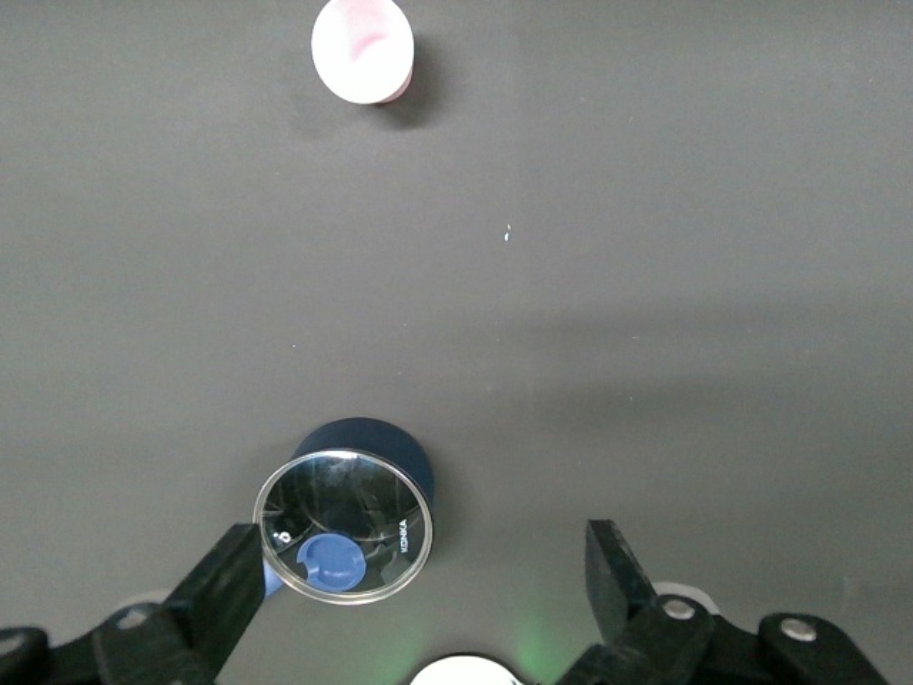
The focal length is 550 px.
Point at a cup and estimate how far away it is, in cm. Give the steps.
Pixel: (363, 43)
Endpoints: (313, 52), (412, 52)
Size in the image = 412 − 313 = 99 px
Actual size ≈ 7.6 cm
Distance = focal length × actual size ÷ size in the image = 550 × 7.6 ÷ 99 = 42.2 cm
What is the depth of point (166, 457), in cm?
60.1
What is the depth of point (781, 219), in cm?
51.1
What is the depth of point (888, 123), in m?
0.485
